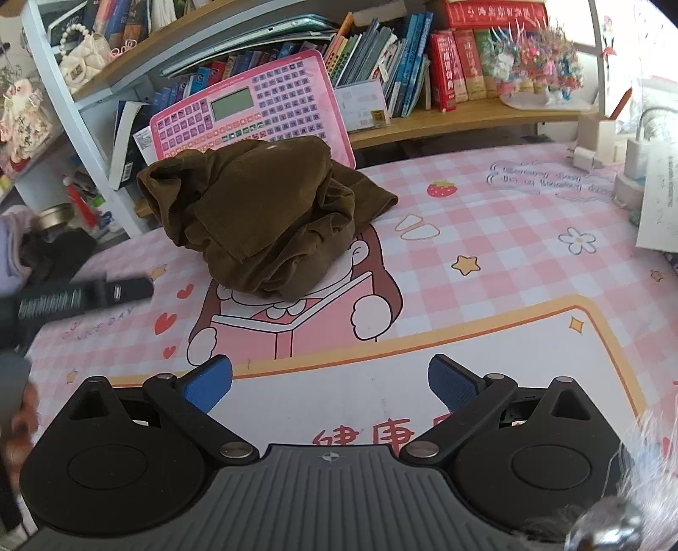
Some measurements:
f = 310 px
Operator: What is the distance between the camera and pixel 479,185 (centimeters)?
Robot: 34.2 cm
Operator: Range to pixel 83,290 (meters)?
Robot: 0.130 m
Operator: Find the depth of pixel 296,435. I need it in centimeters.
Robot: 19.1 cm
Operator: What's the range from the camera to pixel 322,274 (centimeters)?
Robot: 28.6 cm
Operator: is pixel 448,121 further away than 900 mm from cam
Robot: no
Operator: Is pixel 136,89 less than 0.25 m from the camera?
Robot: no
